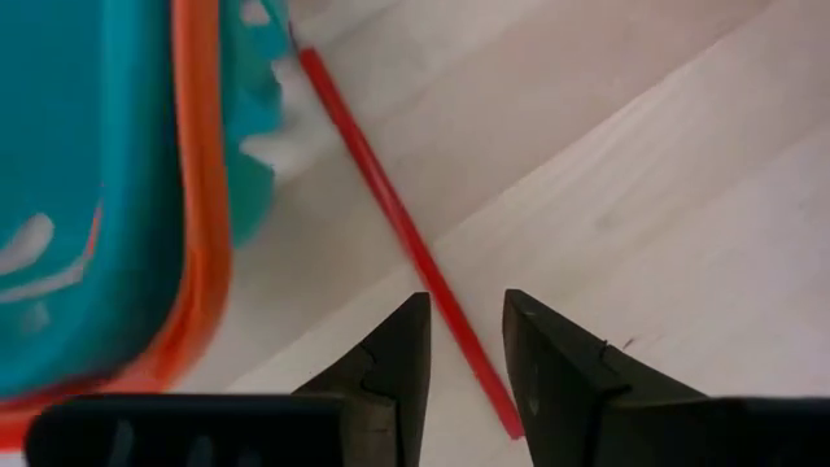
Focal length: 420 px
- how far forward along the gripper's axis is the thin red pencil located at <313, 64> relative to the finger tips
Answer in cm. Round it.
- 7 cm
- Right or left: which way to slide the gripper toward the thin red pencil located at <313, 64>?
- Left
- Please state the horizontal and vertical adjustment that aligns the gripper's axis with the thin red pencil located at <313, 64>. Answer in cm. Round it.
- Left: 5 cm, then up: 6 cm
